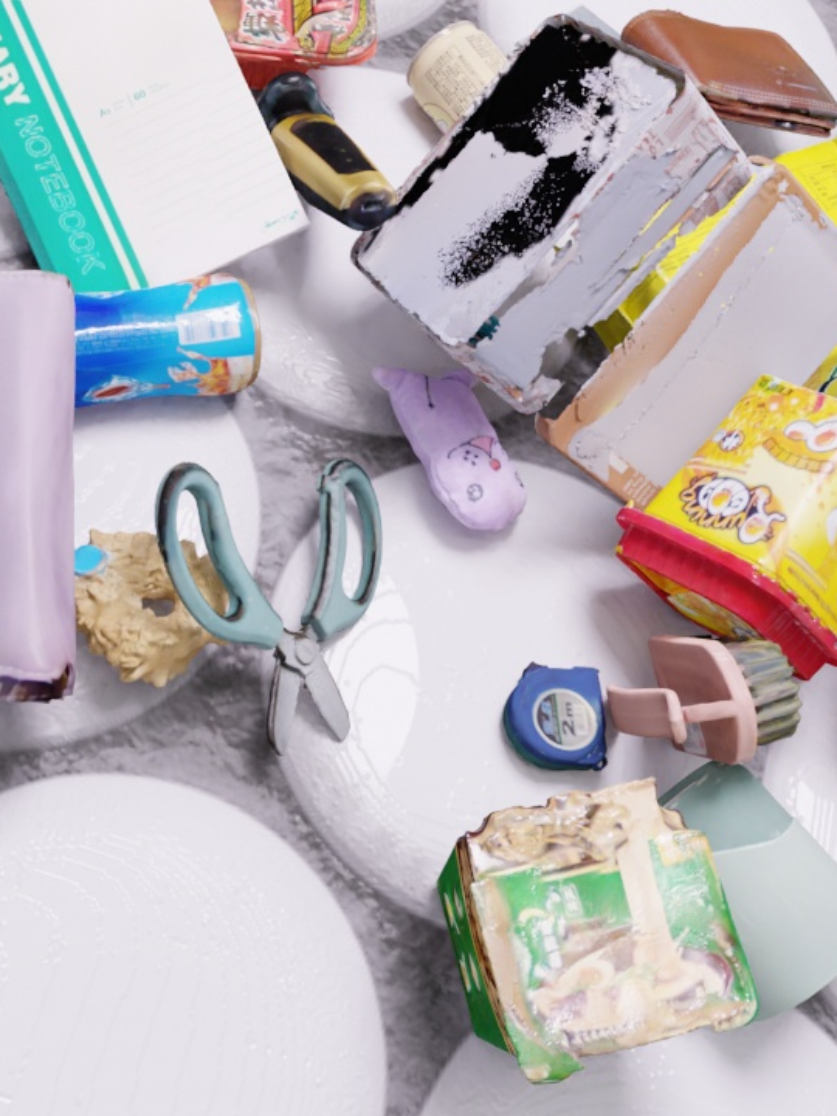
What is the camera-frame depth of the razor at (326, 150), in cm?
80.7
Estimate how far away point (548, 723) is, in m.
0.740
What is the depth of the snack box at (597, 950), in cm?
66.5
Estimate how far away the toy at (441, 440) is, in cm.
80.0
